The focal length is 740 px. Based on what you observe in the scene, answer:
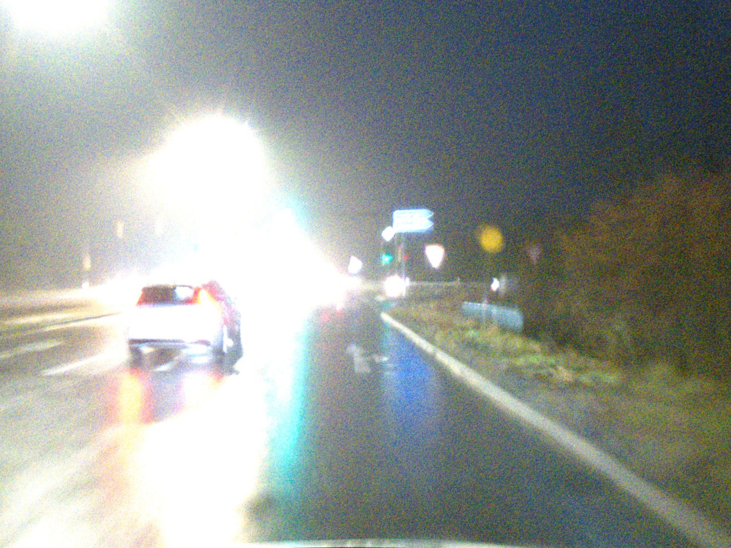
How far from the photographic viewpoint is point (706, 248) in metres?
12.2

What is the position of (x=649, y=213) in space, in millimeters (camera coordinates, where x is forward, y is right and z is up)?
(13301, 5075, 1026)

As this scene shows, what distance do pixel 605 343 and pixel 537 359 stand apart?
354cm

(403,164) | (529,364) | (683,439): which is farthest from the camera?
(403,164)

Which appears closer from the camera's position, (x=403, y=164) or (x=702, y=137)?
(x=702, y=137)

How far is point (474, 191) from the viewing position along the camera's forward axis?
159ft

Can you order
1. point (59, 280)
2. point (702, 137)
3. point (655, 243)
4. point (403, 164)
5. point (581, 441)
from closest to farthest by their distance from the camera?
point (581, 441) < point (655, 243) < point (702, 137) < point (403, 164) < point (59, 280)

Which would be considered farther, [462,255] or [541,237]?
[462,255]

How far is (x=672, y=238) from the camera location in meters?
13.1

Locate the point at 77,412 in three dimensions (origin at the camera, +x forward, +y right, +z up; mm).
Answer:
(8114, -3186, -1462)

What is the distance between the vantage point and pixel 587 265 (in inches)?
593

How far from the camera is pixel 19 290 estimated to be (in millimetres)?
67049

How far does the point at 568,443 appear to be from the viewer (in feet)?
23.0

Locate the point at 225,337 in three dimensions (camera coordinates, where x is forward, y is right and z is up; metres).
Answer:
(13.77, -2.63, -1.14)

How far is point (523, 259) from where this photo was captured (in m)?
43.3

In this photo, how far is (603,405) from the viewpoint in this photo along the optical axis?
7575mm

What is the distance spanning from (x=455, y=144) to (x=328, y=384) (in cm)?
3935

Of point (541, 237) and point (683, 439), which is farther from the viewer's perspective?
point (541, 237)

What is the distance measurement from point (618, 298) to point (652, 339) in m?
1.04

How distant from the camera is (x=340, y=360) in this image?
1345 centimetres

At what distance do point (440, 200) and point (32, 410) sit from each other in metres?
41.5

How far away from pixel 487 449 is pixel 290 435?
6.31 feet

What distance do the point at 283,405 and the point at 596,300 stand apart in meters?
8.88
